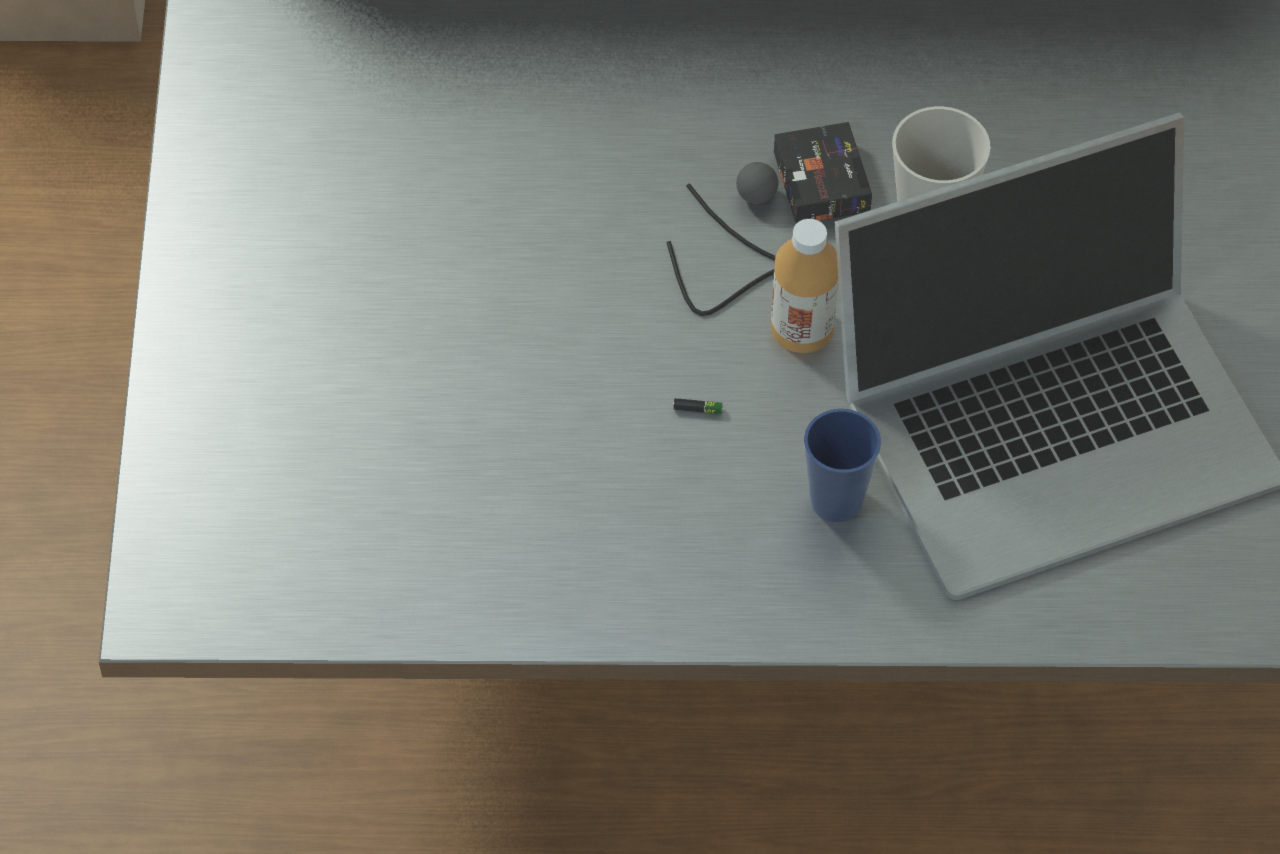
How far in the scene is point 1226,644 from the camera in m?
2.984

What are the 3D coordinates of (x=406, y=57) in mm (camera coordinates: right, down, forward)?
(-227, -360, 3348)

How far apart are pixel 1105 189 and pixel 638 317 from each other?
44.5 cm

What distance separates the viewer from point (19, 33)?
4.275 meters

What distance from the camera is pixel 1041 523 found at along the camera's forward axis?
3.038 meters

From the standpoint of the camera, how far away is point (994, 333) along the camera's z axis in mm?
3123

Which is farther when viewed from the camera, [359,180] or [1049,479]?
[359,180]

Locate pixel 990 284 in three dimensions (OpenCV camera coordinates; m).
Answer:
(0.314, -0.128, 3.083)

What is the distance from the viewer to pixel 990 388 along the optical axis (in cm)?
311.9

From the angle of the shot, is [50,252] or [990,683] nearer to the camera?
[990,683]

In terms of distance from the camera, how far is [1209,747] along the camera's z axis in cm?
374.3

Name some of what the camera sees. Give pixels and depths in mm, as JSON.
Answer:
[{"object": "box", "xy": [822, 172], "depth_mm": 3236}, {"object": "bottle", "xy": [805, 289], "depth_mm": 3073}]

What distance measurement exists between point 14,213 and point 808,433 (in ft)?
4.869

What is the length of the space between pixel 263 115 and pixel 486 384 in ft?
1.261

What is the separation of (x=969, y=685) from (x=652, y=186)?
81.2 centimetres

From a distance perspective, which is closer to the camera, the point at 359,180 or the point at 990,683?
the point at 359,180

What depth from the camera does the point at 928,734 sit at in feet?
12.302

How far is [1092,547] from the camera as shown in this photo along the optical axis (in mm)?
3025
